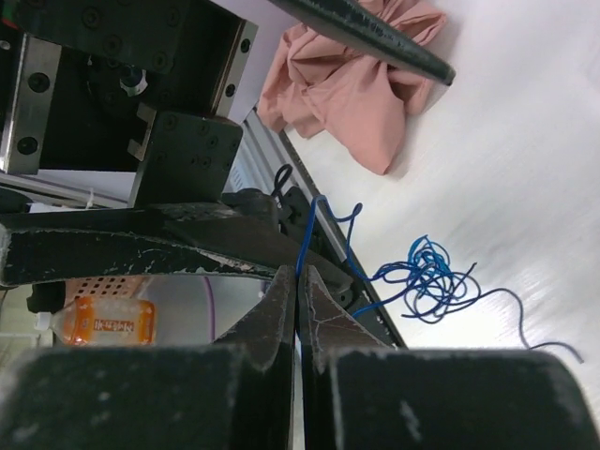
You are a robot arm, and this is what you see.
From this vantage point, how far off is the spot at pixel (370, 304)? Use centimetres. About 45.3 cm from the camera.
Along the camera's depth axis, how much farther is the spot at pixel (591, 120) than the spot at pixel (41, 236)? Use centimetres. It's 21.1 cm farther away.
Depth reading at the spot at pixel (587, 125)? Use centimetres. It's 33.7 cm away.
